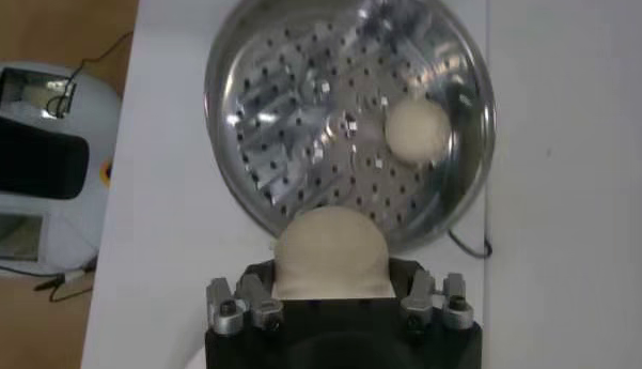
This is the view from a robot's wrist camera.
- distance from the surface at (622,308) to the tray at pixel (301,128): 667 millimeters.
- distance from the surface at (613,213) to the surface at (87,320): 1391 millimeters.
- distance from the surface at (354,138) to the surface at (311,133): 51 millimeters.
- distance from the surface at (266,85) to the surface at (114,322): 375 millimeters.
